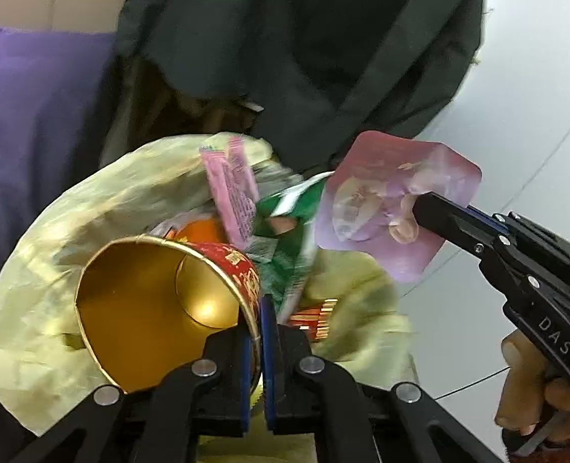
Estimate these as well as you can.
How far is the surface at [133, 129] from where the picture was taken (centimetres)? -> roughly 85.0 centimetres
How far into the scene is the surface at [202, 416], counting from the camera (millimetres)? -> roughly 62 millimetres
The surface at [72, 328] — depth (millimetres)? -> roughly 118 millimetres
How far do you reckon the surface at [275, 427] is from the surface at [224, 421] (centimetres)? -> roughly 1.3 centimetres
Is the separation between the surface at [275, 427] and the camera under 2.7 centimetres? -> no
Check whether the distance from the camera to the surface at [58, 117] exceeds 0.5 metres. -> no
